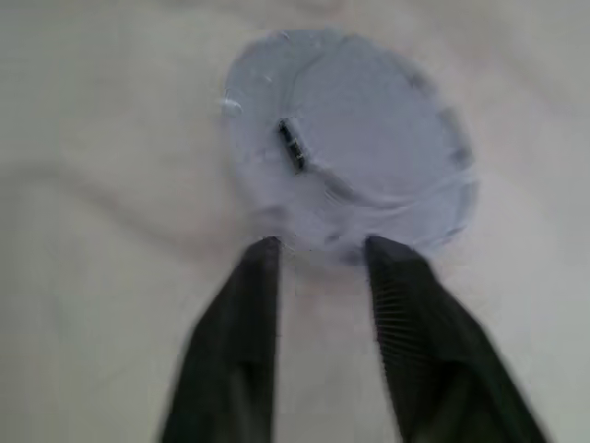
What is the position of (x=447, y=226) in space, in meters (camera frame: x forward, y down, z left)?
(0.118, 0.001, -0.051)

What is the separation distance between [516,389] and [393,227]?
0.05 metres

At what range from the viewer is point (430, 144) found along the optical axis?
122 mm

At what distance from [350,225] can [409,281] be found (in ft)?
0.11

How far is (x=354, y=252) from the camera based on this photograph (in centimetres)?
10.3

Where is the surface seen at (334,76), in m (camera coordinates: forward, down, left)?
(0.115, -0.046, -0.014)

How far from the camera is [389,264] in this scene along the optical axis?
7.9cm

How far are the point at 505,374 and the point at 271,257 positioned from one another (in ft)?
0.17

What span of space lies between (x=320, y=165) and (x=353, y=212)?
0.054 feet

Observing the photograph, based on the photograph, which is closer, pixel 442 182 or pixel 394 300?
pixel 394 300

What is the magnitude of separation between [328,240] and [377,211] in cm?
1.7

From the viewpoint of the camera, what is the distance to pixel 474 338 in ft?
0.21

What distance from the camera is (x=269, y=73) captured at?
0.11 metres

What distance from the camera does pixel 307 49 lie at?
11.4 centimetres

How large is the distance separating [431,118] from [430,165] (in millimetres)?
18

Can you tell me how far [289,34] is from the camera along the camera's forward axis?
11.6cm

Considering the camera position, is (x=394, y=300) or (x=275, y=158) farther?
(x=275, y=158)

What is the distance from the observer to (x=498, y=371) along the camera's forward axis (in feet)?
0.20

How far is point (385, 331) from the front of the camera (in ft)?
0.25

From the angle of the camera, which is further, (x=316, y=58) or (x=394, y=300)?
(x=316, y=58)

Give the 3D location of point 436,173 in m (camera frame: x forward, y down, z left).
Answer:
(0.121, -0.016, -0.049)
